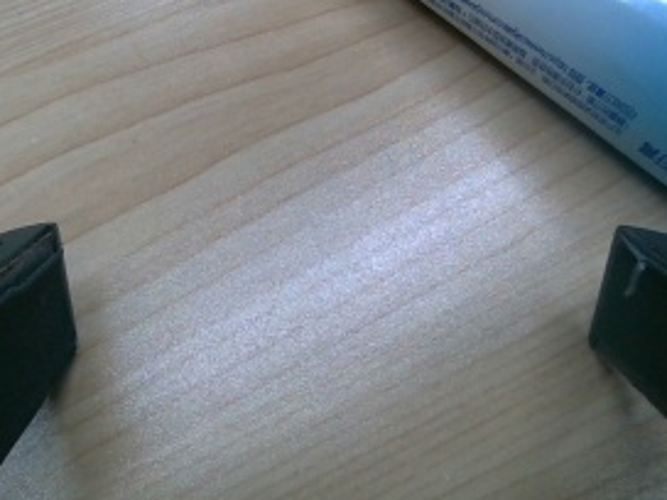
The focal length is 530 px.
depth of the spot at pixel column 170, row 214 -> Roughly 4.2 in
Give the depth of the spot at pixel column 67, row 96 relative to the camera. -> Roughly 4.5 in
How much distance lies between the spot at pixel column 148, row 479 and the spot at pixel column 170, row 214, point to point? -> Roughly 2.0 in
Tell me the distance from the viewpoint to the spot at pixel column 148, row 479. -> Roughly 3.5 in
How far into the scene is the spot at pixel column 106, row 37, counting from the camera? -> Roughly 4.8 in
